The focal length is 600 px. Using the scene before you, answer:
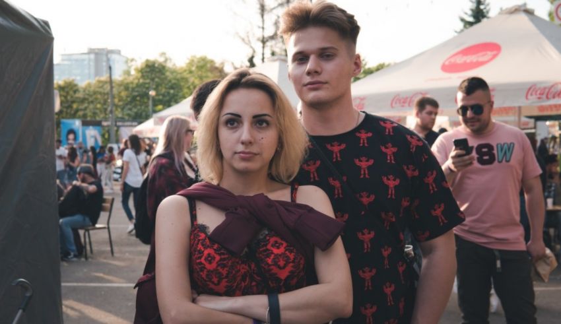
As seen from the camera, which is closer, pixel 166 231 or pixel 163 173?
pixel 166 231

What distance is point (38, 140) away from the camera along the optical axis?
3.91 meters

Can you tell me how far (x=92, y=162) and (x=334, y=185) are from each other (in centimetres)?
2482

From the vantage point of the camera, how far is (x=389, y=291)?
7.37 feet

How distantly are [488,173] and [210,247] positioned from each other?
2984 mm

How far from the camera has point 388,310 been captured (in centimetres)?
224

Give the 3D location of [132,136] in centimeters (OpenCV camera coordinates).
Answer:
(-307, -52, 1235)

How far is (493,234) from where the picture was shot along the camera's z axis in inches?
166

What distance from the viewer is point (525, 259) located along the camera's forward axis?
4.15 metres

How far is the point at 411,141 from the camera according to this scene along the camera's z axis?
2.34m

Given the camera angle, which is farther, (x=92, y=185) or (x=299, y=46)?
(x=92, y=185)

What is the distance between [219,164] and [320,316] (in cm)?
62

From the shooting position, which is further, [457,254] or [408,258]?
[457,254]

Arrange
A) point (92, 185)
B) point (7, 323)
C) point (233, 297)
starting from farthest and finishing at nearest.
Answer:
1. point (92, 185)
2. point (7, 323)
3. point (233, 297)

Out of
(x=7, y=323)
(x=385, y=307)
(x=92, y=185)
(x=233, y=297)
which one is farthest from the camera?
(x=92, y=185)

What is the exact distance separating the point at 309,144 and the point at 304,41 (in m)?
0.40

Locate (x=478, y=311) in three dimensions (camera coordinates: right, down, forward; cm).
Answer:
(139, 105, 420)

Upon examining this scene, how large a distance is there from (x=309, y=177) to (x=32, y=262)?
7.48 ft

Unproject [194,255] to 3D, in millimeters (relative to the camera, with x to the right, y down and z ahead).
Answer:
(-271, 293, 1880)

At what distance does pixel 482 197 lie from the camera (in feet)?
14.0

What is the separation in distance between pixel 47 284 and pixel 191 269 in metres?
2.37

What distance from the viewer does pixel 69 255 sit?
9531 millimetres

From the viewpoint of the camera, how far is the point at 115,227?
1325 cm
